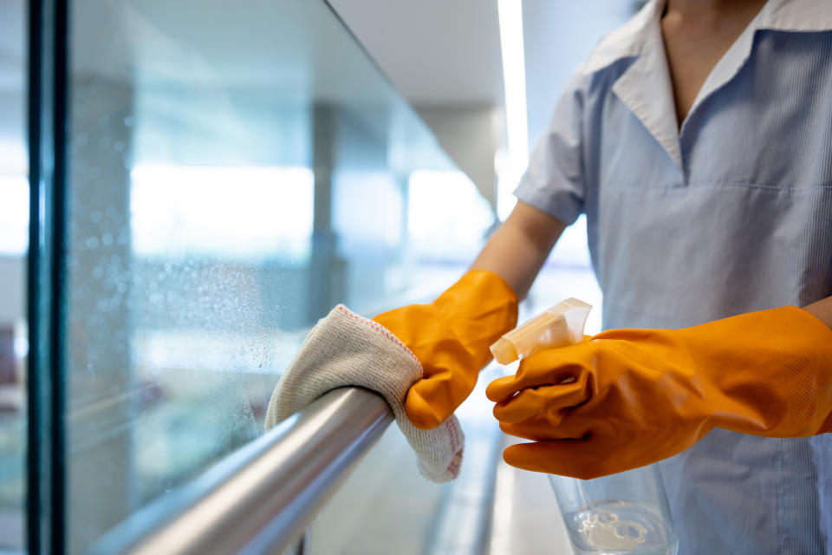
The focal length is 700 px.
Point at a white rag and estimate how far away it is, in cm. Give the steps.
Position in the image: (370, 370)
Endpoints: (304, 341), (462, 450)
Apparent span = √((462 − 304)² + (450 − 341)²) = 192 px
True span ≈ 17.8 cm
Distance = focal length × true span / apparent span = 700 × 17.8 / 192 = 64.9 cm
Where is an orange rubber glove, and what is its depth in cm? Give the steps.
Position in the image: (452, 341)
Endpoints: (411, 421), (490, 271)
Apparent span = √((490 − 411)² + (421 − 271)²) = 170 px
True span ≈ 18.6 cm
Distance = focal length × true span / apparent span = 700 × 18.6 / 170 = 76.6 cm
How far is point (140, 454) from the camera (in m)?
0.70
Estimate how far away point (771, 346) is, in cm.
76.6
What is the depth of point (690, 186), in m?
1.05
